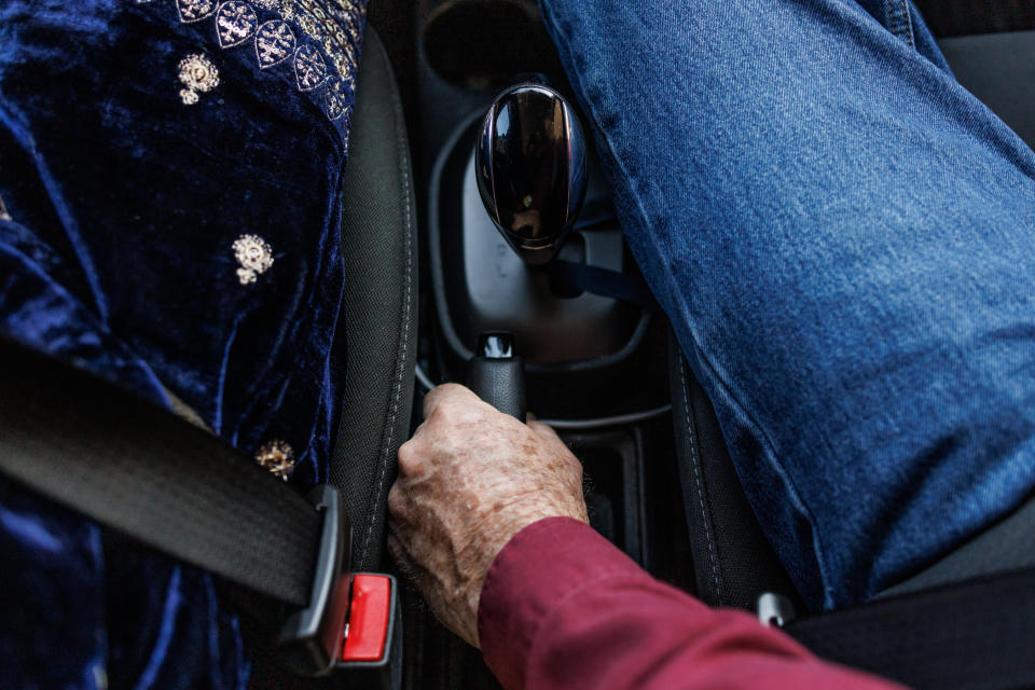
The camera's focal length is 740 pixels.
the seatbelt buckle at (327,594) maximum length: 3.1 in
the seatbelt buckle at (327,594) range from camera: 12.3 in
